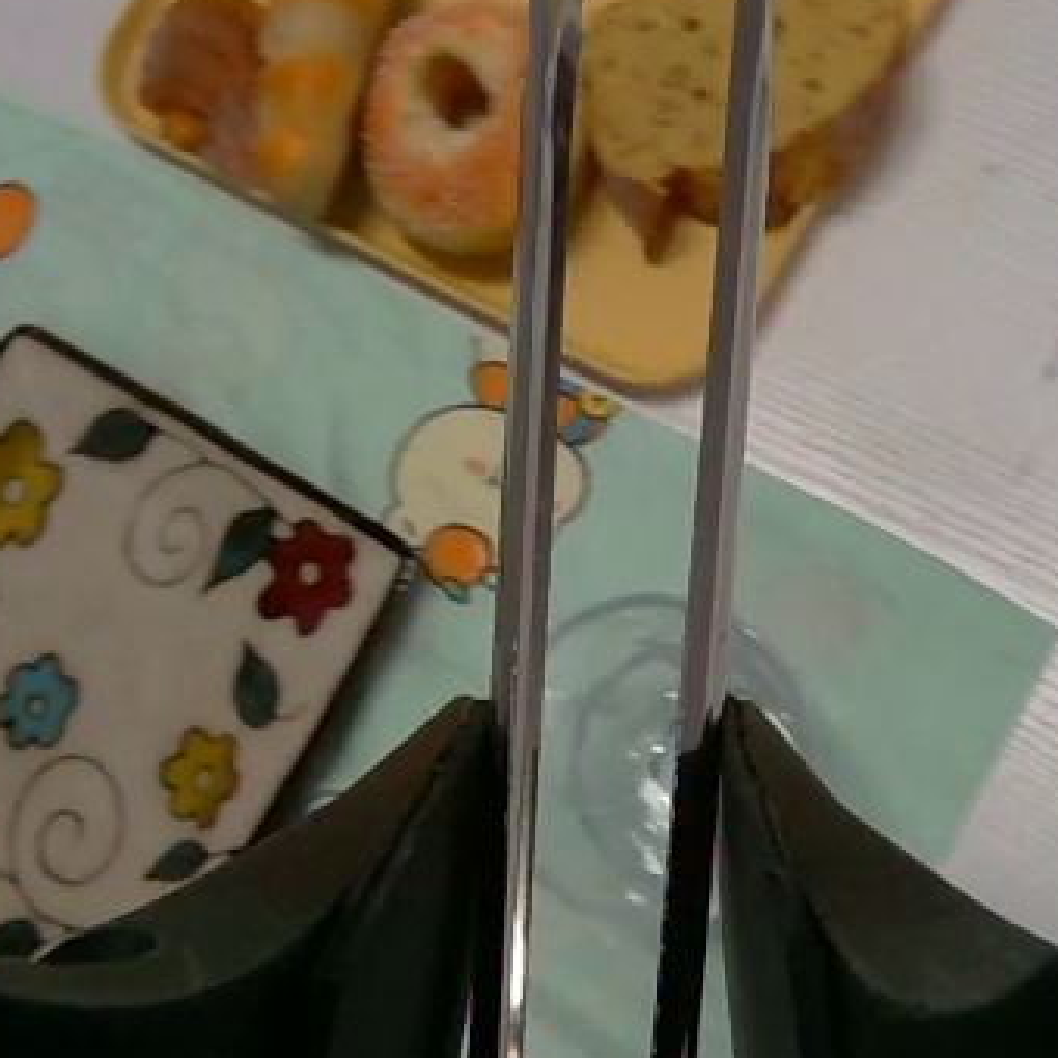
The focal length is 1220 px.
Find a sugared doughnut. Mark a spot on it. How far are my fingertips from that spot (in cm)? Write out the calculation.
Where the fingertips would meet: at (605, 730), depth: about 14.9 cm
Sugared doughnut: at (446, 101), depth: about 42.7 cm
Ahead = object depth - fingertip depth = 42.7 - 14.9 = 27.8 cm
Right of the fingertips: about -6.8 cm
Down from the fingertips: about -19.0 cm
Straight-line distance = sqrt(ahead^2 + right^2 + down^2) = sqrt(27.8^2 + (-6.8)^2 + (-19.0)^2) = 34.4 cm
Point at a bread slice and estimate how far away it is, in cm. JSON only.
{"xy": [661, 45], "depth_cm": 41.1}
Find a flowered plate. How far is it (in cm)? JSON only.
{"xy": [73, 683], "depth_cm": 44.9}
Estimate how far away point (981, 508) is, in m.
0.38
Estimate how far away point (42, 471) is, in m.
0.47
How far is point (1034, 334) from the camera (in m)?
0.39
